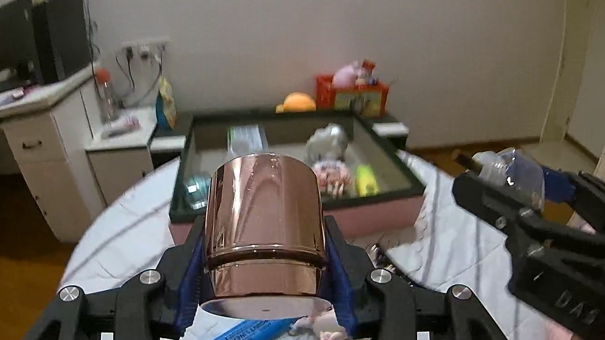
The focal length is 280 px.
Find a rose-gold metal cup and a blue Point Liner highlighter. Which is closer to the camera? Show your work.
Rose-gold metal cup: at (265, 227), depth ~ 8.2 cm
Blue Point Liner highlighter: at (249, 335), depth ~ 18.6 cm
Depths: 8.2 < 18.6
Answer: rose-gold metal cup
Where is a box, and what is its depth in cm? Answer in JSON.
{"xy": [394, 209], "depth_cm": 27.9}
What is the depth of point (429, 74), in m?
1.468
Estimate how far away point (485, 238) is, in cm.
25.7
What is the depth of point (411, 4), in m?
1.250
